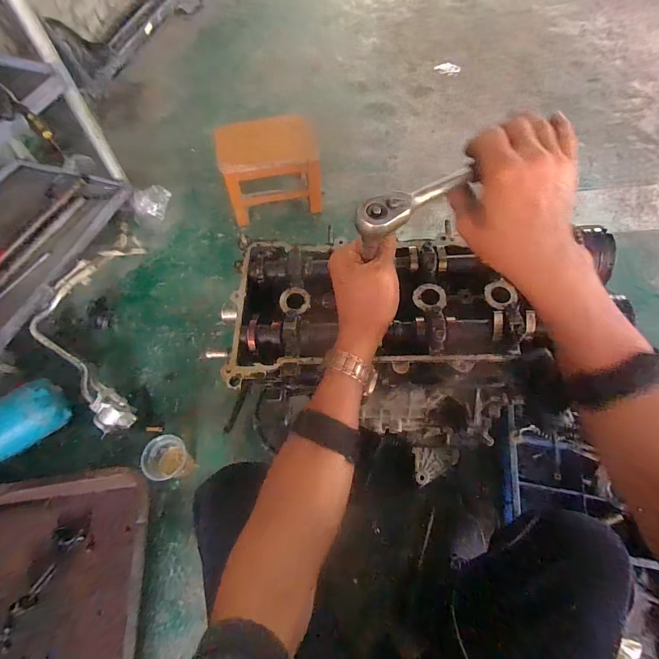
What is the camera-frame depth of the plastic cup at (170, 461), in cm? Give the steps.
Edges: (139, 460), (194, 461)
Physical size across the line of sight ≈ 12.5 cm
Apparent size = √((194 - 139)² + (461 - 460)²) = 55 px
Focal length ≈ 360 px
Depth = focal length · physical size / apparent size = 360 · 12.5 / 55 = 81.8 cm
